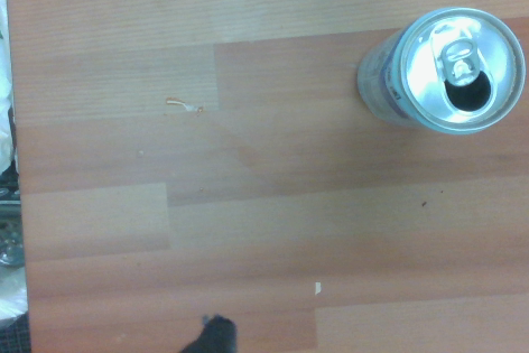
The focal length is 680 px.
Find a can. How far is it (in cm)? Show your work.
Pixel: (447, 73)
Opposite edges: (441, 9), (441, 131)
Span in the image = 131 - 9 = 122 px
Physical span ≈ 5.3 cm
Depth = focal length * physical span / span in the image = 680 * 5.3 / 122 = 29.5 cm
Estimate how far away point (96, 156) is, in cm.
42.8
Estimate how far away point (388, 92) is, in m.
0.315
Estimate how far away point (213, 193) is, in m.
0.427
